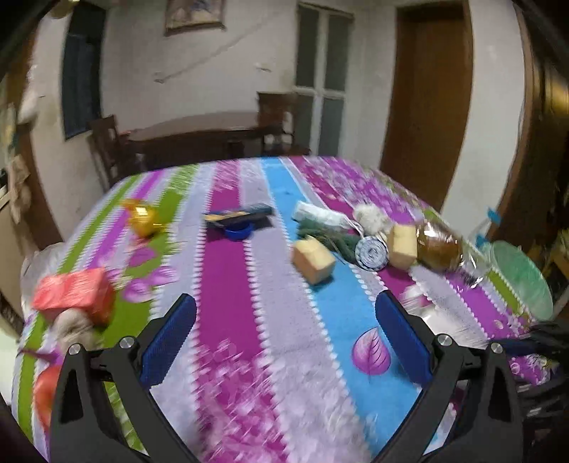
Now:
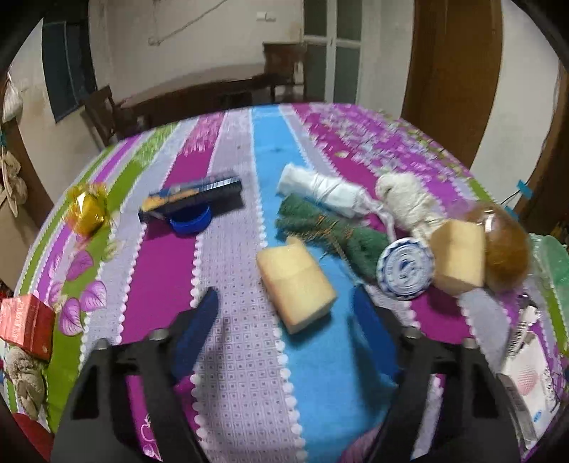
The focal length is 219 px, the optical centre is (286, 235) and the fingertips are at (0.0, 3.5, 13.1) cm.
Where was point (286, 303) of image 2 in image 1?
[310, 261]
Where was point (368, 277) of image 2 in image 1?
[351, 259]
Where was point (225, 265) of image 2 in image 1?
[269, 254]
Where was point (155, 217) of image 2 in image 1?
[217, 227]
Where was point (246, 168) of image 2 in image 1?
[268, 203]
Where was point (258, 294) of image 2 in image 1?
[292, 268]
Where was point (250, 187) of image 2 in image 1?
[274, 215]
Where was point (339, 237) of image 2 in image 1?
[333, 239]
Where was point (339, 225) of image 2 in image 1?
[333, 233]
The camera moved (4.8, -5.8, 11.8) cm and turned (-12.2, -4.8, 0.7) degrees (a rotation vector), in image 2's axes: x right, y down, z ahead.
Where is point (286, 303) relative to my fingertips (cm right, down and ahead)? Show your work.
In image 1: (310, 261)
Lens distortion: small
Without the rotation = (310, 261) rotated by (12.2, 4.8, -0.7) degrees = (329, 214)
Disparity in y = 214 - 303 = -89 px
Pixels from centre = 214 - 235 = -21 px
Depth = (focal length · move down - pixels from centre · move ahead) / disparity = (219 · (-5.8) - (-21) · 11.8) / (-89) = (-1270.2 - (-247.8)) / (-89) = -1022.4 / (-89) = 11.5 cm
Right of the camera = (x - centre x) · depth / focal length = (286 - 286) · 11.5 / 219 = 0.0 cm
Down from the camera = (y - centre y) · depth / focal length = (303 - 235) · 11.5 / 219 = 3.6 cm
Offset = (right, down, depth) - fingertips = (0.0, 3.6, 11.5) - (0.0, 3.5, 13.1) = (0.0, 0.1, -1.6) cm
If I closed now, would that point be between the fingertips? yes
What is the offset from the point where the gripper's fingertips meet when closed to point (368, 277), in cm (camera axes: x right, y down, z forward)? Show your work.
In image 1: (351, 259)
Lens distortion: small
Without the rotation = (351, 259) rotated by (12.2, 4.8, -0.7) degrees = (372, 211)
Disparity in y = 211 - 277 = -66 px
Pixels from centre = 211 - 235 = -24 px
Depth = (focal length · move down - pixels from centre · move ahead) / disparity = (219 · (-5.8) - (-24) · 11.8) / (-66) = (-1270.2 - (-283.2)) / (-66) = -987 / (-66) = 15.0 cm
Right of the camera ≈ 6.0 cm
Down from the camera ≈ 3.1 cm
Offset = (right, down, depth) - fingertips = (6.0, 3.1, 15.0) - (0.0, 3.5, 13.1) = (6.0, -0.4, 1.9) cm
If I closed now, would that point be between the fingertips? no
